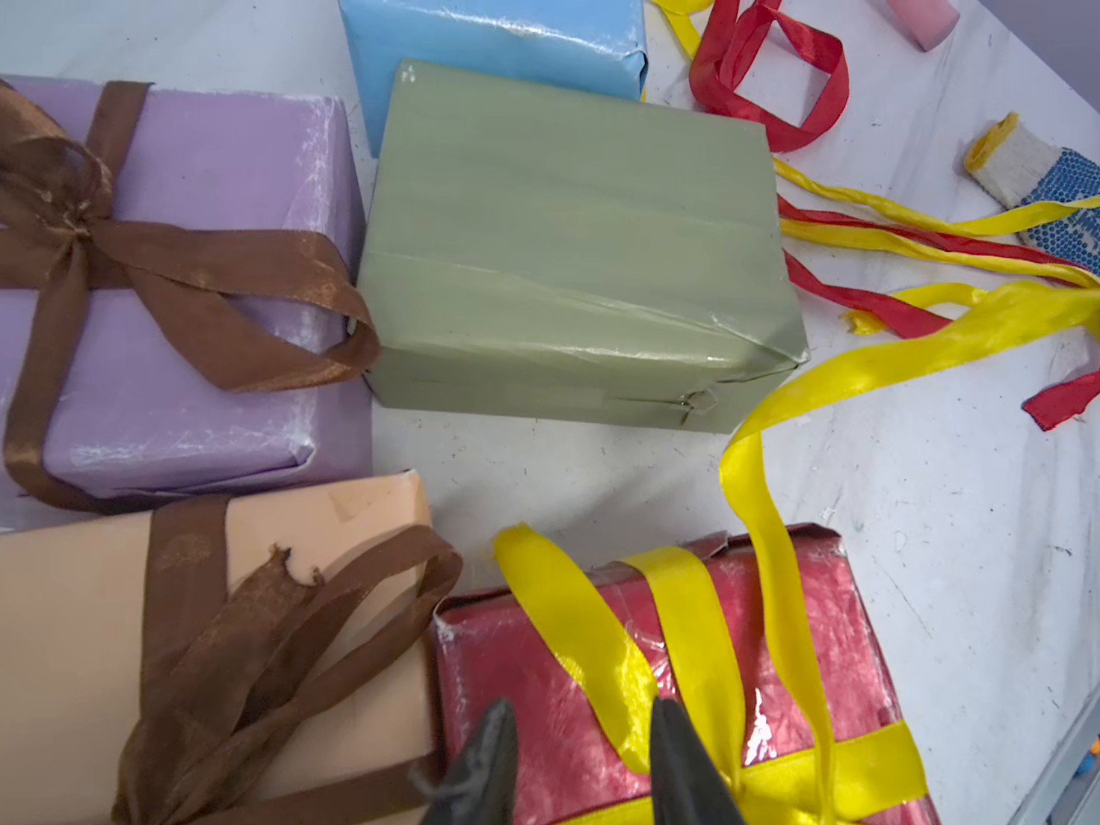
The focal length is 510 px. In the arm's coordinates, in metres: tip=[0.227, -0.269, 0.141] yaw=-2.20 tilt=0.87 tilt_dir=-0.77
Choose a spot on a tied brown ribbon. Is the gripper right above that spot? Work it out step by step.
Tied brown ribbon: pixel (196, 700)
Spot straight below the gripper: (566, 707)
Gap right in the image ≈ -0.094 m
Gap up in the image ≈ 0.003 m
Image right, in the arm's axes = (cos(yaw), sin(yaw)) = (cos(-2.20), sin(-2.20)) = (-0.589, -0.808)
Image up, in the arm's axes = (-sin(yaw), cos(yaw)) = (0.808, -0.589)
Move = gap right * image right + gap up * image up = -0.094 * (-0.589, -0.808) + 0.003 * (0.808, -0.589) = (0.058, 0.074) m
New position = tip + move = (0.227, -0.269) + (0.058, 0.074) = (0.285, -0.195) m
Distance to move = sqrt(0.058^2 + 0.074^2) = 0.094 m
Lined up (within 0.02 m)? 0.094 >= 0.02, so no
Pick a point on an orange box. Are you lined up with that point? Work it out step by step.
Orange box: pixel (26, 620)
Spot straight below the gripper: (566, 707)
Gap right in the image ≈ -0.143 m
Gap up in the image ≈ 0.021 m
Image right, in the arm's axes = (cos(yaw), sin(yaw)) = (cos(-2.20), sin(-2.20)) = (-0.589, -0.808)
Image up, in the arm's axes = (-sin(yaw), cos(yaw)) = (0.808, -0.589)
Move = gap right * image right + gap up * image up = -0.143 * (-0.589, -0.808) + 0.021 * (0.808, -0.589) = (0.101, 0.103) m
New position = tip + move = (0.227, -0.269) + (0.101, 0.103) = (0.328, -0.166) m
Distance to move = sqrt(0.101^2 + 0.103^2) = 0.144 m
Lined up (within 0.02 m)? 0.144 >= 0.02, so no
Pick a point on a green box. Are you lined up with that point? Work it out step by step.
Green box: pixel (569, 232)
Spot straight below the gripper: (566, 707)
Gap right in the image ≈ 0.000 m
Gap up in the image ≈ 0.160 m
Image right, in the arm's axes = (cos(yaw), sin(yaw)) = (cos(-2.20), sin(-2.20)) = (-0.589, -0.808)
Image up, in the arm's axes = (-sin(yaw), cos(yaw)) = (0.808, -0.589)
Move = gap right * image right + gap up * image up = 0.000 * (-0.589, -0.808) + 0.160 * (0.808, -0.589) = (0.129, -0.094) m
New position = tip + move = (0.227, -0.269) + (0.129, -0.094) = (0.356, -0.363) m
Distance to move = sqrt(0.129^2 + (-0.094)^2) = 0.160 m
Lined up (within 0.02 m)? 0.160 >= 0.02, so no
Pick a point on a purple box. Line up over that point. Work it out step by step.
Purple box: pixel (212, 172)
Spot straight below the gripper: (566, 707)
Gap right in the image ≈ -0.122 m
Gap up in the image ≈ 0.155 m
Image right, in the arm's axes = (cos(yaw), sin(yaw)) = (cos(-2.20), sin(-2.20)) = (-0.589, -0.808)
Image up, in the arm's axes = (-sin(yaw), cos(yaw)) = (0.808, -0.589)
Move = gap right * image right + gap up * image up = -0.122 * (-0.589, -0.808) + 0.155 * (0.808, -0.589) = (0.197, 0.007) m
New position = tip + move = (0.227, -0.269) + (0.197, 0.007) = (0.424, -0.262) m
Distance to move = sqrt(0.197^2 + 0.007^2) = 0.197 m
Lined up before the move (within 0.02 m)? 0.197 >= 0.02, so no
